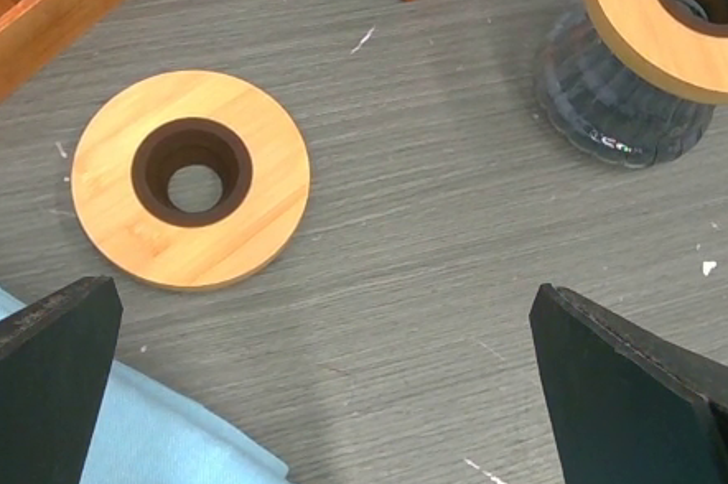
Prompt: Looking at the round wooden collar at x=185, y=119, how wide is it (cm)?
Response: I'd estimate 11.9 centimeters.

Prompt: The round wooden collar at x=185, y=119 is how far from the camera (cm)?
Response: Estimated at 37.1 centimeters.

